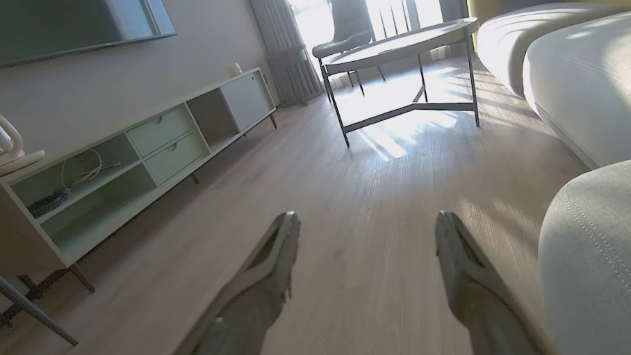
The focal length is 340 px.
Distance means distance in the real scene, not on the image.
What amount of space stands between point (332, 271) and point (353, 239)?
14.8cm

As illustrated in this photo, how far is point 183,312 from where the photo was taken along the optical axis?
1.11 metres

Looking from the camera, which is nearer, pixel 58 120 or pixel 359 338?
pixel 359 338

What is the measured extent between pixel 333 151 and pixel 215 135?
932mm

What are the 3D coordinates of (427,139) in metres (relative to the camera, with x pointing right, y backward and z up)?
(0.555, -1.626, 0.189)

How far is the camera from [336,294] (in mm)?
916

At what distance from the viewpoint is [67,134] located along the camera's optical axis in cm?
194.9

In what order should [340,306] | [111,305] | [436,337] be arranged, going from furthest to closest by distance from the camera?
[111,305] → [340,306] → [436,337]

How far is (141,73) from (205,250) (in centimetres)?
158.8

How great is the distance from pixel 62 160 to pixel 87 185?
0.530 feet

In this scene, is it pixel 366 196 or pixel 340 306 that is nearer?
pixel 340 306

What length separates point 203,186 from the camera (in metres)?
2.24

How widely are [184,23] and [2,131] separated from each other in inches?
70.21

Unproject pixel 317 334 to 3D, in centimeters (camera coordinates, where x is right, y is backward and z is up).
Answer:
(0.7, -81.8, -36.8)

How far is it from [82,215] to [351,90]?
248.5 cm

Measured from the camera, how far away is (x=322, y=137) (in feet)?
7.61

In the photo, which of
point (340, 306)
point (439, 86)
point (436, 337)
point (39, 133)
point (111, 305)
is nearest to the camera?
point (436, 337)

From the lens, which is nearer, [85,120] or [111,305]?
[111,305]

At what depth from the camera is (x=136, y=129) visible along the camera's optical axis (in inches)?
69.44

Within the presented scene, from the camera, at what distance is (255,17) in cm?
390.7

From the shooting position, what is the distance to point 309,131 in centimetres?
253.7

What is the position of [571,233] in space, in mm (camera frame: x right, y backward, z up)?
(314, -381, -70)

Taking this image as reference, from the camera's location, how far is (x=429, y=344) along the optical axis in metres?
0.67
